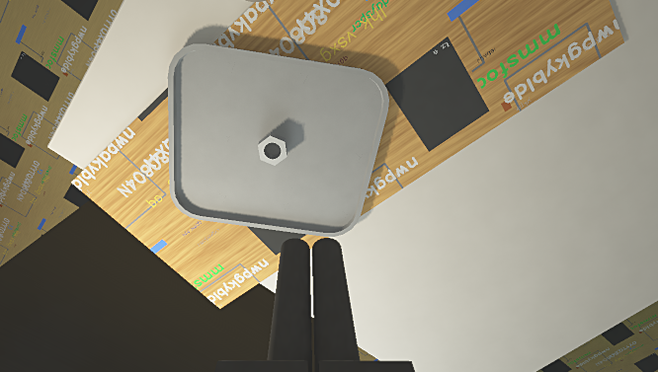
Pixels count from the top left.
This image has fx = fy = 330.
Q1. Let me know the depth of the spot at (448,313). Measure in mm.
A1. 535mm

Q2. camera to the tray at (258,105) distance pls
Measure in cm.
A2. 37cm

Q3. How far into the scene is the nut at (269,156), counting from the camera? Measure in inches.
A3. 15in

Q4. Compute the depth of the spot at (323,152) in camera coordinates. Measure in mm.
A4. 405mm

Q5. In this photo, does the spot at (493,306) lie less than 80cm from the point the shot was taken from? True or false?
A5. True

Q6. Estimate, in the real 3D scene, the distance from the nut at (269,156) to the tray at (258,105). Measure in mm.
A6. 61mm

